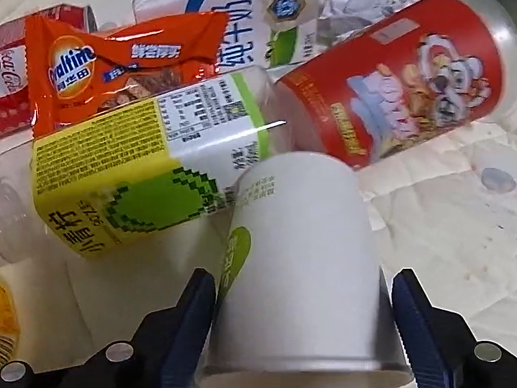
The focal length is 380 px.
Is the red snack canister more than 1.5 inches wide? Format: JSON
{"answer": true}
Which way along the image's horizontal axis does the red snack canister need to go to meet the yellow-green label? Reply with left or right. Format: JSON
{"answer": "left"}
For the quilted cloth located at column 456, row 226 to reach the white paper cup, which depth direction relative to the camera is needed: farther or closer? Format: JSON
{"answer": "closer"}
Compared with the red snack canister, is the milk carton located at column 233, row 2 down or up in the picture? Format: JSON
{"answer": "up"}
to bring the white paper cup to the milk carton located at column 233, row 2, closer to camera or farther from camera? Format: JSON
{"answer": "farther"}
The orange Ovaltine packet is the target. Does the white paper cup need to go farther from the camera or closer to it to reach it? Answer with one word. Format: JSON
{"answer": "farther"}
